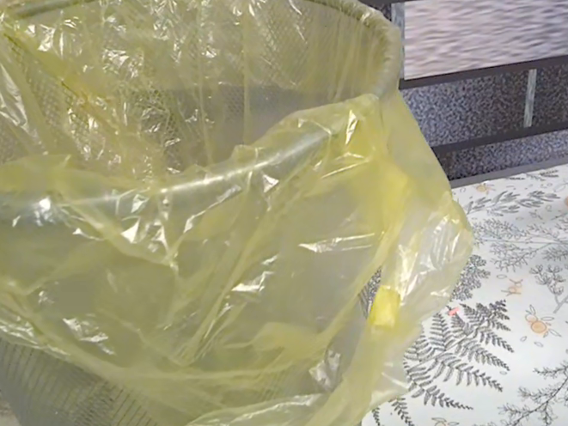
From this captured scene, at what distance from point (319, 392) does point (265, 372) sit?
25 mm

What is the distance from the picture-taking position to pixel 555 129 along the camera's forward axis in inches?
26.83

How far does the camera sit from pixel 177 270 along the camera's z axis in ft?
0.604

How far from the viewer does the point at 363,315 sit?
0.224m

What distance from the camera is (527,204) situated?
60.1 centimetres

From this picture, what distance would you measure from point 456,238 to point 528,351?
26.3cm

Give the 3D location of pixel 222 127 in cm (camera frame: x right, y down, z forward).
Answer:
(-3.8, -5.6, 39.8)

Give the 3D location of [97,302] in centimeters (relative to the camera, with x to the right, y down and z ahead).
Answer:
(-5.6, 2.4, 19.6)

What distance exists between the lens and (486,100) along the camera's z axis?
64.2 centimetres

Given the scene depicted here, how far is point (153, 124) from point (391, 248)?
0.704 ft

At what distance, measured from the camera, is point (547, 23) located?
0.604 metres

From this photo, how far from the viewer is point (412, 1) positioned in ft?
1.849

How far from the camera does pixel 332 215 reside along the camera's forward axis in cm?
20.6

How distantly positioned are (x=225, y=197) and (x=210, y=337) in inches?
1.92

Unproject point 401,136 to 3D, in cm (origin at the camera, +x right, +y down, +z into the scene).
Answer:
(5.1, -3.1, 24.0)

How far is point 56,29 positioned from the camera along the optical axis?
34.0cm
